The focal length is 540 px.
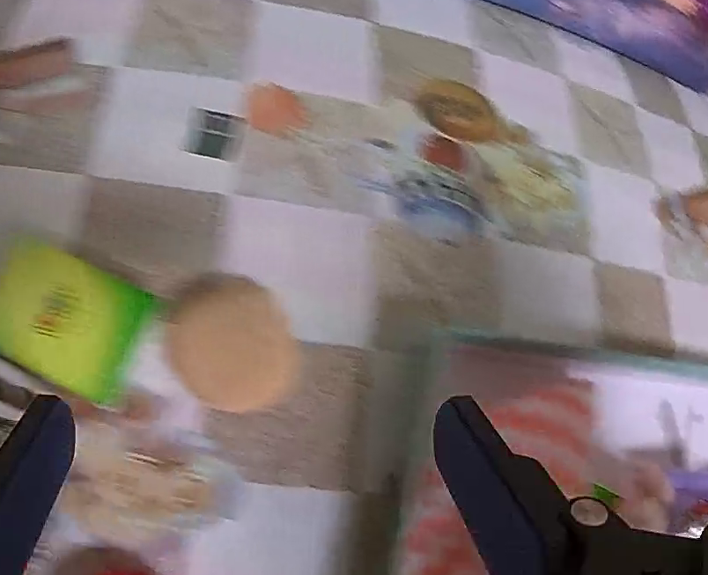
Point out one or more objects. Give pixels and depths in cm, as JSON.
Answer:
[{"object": "green pack", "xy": [60, 320], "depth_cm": 17.6}, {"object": "round tan puff", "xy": [232, 346], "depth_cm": 20.1}]

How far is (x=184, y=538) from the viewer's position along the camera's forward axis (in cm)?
19.0

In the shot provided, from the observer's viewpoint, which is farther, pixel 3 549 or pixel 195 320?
pixel 195 320

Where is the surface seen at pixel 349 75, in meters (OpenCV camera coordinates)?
(0.000, -0.111, 0.270)

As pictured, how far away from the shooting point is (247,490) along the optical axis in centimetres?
20.3

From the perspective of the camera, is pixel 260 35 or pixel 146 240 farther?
pixel 260 35

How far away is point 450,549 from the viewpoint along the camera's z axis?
196mm

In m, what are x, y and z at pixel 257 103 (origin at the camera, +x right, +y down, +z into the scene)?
(-0.045, -0.090, 0.250)

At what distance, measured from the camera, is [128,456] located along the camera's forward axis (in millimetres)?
192

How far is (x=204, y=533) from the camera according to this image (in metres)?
0.193

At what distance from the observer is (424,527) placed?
19.6 cm

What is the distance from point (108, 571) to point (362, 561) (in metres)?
0.104

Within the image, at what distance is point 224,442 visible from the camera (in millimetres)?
206

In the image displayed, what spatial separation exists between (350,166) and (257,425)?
0.418 ft

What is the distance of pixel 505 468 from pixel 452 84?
24.8 cm

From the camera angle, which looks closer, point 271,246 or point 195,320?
point 195,320

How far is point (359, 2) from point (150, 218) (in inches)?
7.19

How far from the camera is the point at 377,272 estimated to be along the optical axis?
0.244 meters
